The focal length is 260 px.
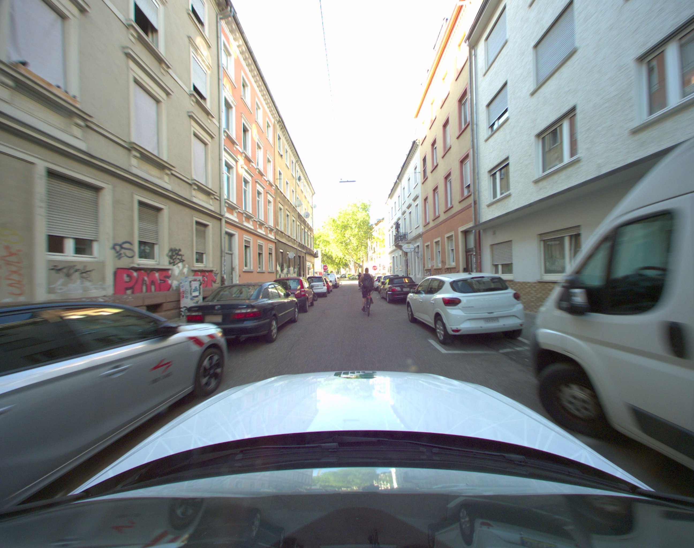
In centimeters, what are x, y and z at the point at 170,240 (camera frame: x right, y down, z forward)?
(-615, -106, 879)

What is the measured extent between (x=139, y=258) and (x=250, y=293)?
4.16 m

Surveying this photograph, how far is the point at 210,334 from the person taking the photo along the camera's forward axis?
3.54 metres

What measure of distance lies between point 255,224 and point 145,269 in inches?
372

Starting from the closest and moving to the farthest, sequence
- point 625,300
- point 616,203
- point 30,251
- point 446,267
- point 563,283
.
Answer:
point 625,300, point 616,203, point 563,283, point 30,251, point 446,267

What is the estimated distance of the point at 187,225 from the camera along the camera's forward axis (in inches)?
384

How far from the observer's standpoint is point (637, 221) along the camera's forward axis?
5.98 feet

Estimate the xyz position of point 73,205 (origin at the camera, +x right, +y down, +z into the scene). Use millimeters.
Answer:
(-6342, -1516, 5923)

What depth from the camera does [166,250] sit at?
862cm

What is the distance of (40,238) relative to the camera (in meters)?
5.12

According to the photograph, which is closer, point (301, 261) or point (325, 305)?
point (325, 305)

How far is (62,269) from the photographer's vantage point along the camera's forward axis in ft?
18.2

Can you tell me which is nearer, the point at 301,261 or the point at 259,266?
the point at 259,266

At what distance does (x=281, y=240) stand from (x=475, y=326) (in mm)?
19706

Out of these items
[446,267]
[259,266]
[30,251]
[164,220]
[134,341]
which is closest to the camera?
[134,341]

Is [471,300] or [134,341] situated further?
[471,300]

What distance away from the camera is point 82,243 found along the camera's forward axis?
6.50 m

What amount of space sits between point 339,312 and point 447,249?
8.78 meters

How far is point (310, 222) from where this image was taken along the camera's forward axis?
1529 inches

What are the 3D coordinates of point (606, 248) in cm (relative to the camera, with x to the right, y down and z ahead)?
(202, -19, 206)

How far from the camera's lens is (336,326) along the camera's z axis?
24.7ft

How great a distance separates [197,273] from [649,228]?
11.9 m

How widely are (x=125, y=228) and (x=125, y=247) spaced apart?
487 millimetres
